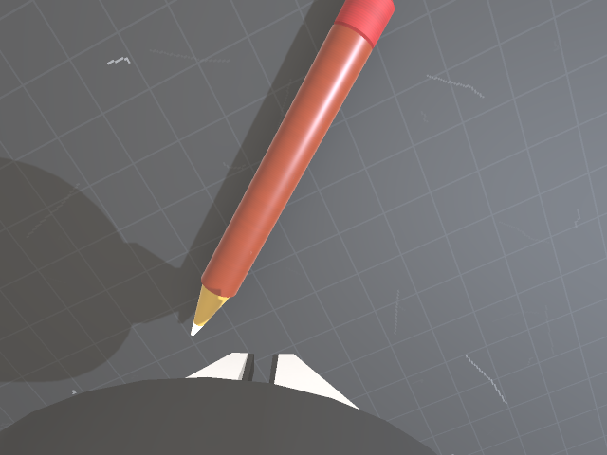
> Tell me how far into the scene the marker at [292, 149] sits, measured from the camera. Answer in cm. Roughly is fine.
approx. 11 centimetres
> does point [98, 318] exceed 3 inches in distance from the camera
yes
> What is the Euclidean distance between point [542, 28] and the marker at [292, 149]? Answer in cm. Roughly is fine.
approx. 10 centimetres
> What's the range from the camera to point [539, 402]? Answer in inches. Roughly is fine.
approx. 6 inches
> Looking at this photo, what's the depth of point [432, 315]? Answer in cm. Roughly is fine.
approx. 14 centimetres
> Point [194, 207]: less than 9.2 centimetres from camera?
no
